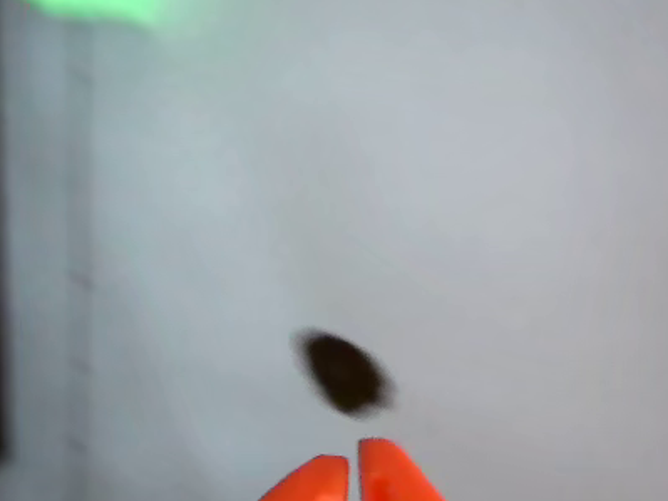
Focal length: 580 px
Can you tell how far point <421, 433> is from the camera? Use metres. Return JSON. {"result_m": 0.213}
is point <580, 9> closer than 0.1 m to the camera
Return JSON. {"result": false}
What's the distance between point <528, 71> and point <459, 190>? Use metres. Return JSON. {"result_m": 0.042}
Between point <258, 81> and point <421, 433>, how far is it? Use metres. Return JSON. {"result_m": 0.139}
